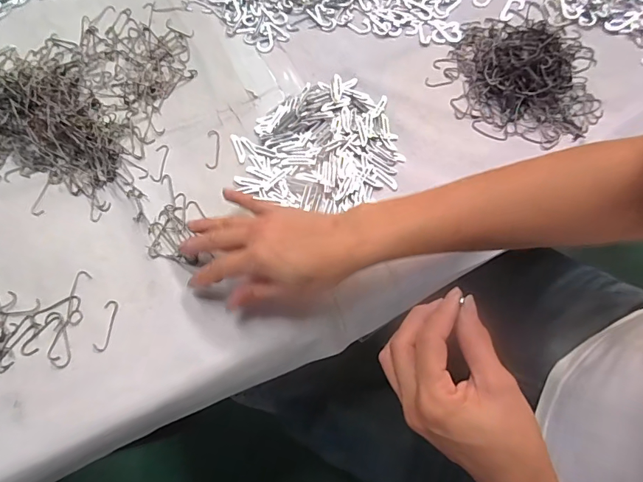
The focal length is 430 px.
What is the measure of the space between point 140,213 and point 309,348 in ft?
0.670

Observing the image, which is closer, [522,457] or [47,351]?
[522,457]

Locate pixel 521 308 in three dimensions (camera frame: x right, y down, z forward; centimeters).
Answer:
(21.4, 7.3, 47.5)

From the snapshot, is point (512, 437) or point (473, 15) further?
point (473, 15)

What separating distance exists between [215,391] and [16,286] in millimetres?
207

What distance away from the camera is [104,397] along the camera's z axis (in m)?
0.345

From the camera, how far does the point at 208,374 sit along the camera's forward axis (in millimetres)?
358

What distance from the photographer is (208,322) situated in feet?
1.204

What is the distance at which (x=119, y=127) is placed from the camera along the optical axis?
0.430 metres

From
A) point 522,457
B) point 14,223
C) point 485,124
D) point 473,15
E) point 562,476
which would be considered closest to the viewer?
point 522,457

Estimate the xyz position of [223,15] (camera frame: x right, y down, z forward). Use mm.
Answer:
(-116, -265, 494)

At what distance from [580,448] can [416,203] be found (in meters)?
0.228

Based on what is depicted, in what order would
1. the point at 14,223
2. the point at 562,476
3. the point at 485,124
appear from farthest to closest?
the point at 485,124 > the point at 14,223 > the point at 562,476

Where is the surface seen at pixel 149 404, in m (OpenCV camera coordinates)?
(-0.145, 0.137, 0.347)

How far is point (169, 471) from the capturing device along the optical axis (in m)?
1.091

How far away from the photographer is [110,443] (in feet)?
1.130

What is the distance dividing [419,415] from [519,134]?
12.59 inches

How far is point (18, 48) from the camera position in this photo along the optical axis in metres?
0.470

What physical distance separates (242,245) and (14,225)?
0.240 m

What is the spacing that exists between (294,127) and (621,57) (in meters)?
0.372

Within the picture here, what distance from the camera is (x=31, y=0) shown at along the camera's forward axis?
0.487 m

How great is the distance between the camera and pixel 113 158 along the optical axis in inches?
16.32

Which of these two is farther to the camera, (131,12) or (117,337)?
(131,12)
